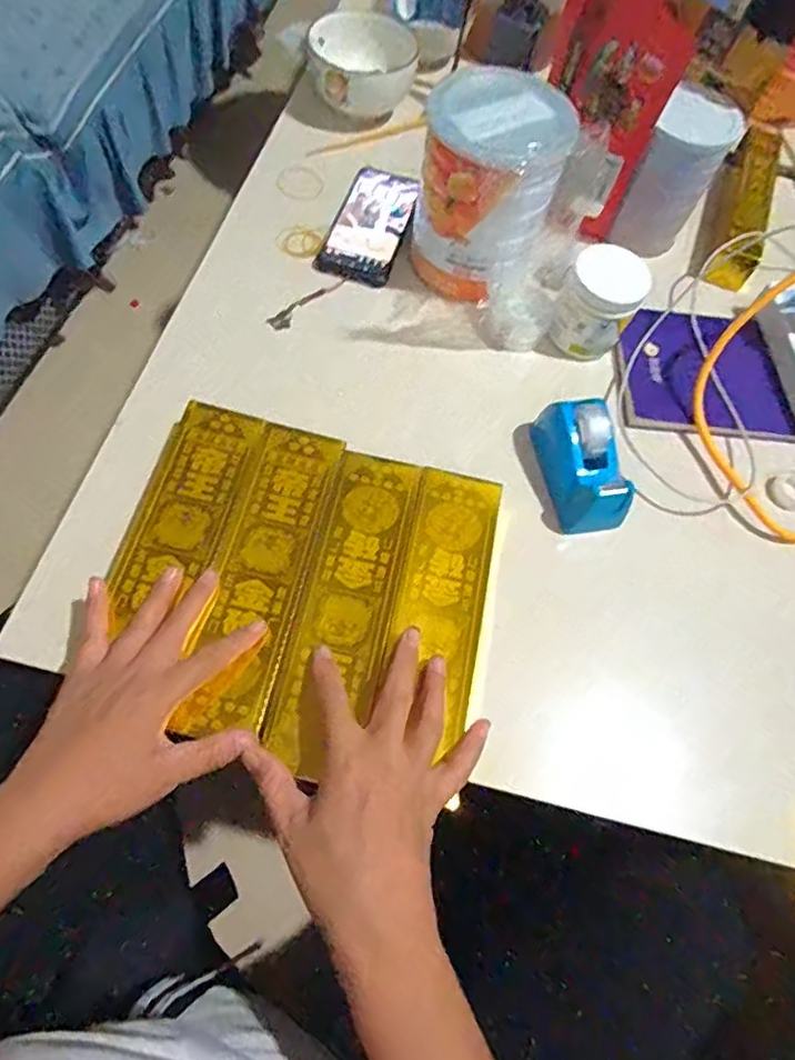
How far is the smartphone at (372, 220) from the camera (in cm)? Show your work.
Edges: (389, 172), (346, 280)
Real span across the line of sight ~ 12.5 cm
Span in pixels = sqrt((389 - 346)**2 + (280 - 172)**2) = 116 px
Focal length ~ 620 px
Depth = focal length * real span / span in pixels = 620 * 12.5 / 116 = 66.8 cm
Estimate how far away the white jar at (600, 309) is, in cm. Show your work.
Edges: (627, 249), (564, 356)
Real span across the line of sight ~ 11.7 cm
Span in pixels = sqrt((627 - 564)**2 + (356 - 249)**2) = 124 px
Depth = focal length * real span / span in pixels = 620 * 11.7 / 124 = 58.5 cm
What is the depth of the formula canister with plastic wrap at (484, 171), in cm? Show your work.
Edges: (503, 68), (476, 304)
Real span across the line of sight ~ 22.6 cm
Span in pixels = sqrt((503 - 476)**2 + (304 - 68)**2) = 238 px
Depth = focal length * real span / span in pixels = 620 * 22.6 / 238 = 58.9 cm
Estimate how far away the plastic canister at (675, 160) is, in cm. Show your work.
Edges: (715, 97), (628, 250)
Real span across the line of sight ~ 18.6 cm
Span in pixels = sqrt((715 - 628)**2 + (250 - 97)**2) = 176 px
Depth = focal length * real span / span in pixels = 620 * 18.6 / 176 = 65.5 cm
